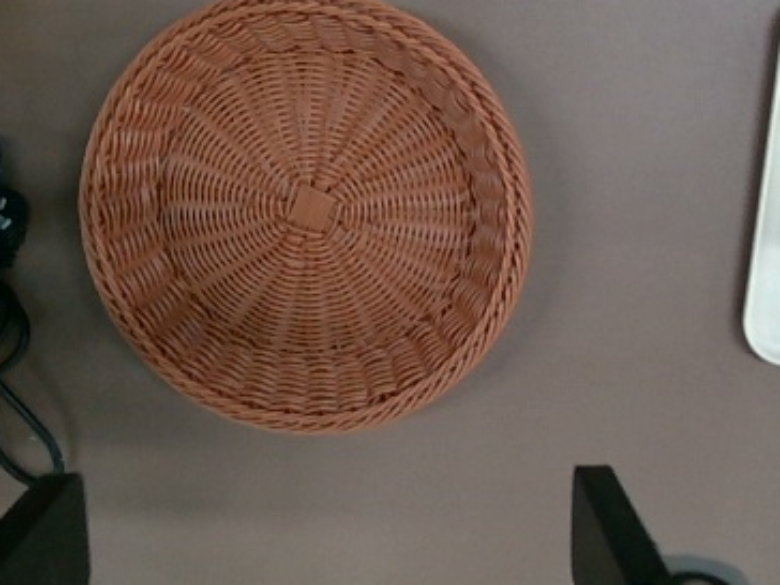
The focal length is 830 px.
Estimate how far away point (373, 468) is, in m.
0.63
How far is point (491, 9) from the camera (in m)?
0.56
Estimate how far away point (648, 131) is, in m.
0.57
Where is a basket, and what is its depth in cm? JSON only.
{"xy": [307, 206], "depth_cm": 57.8}
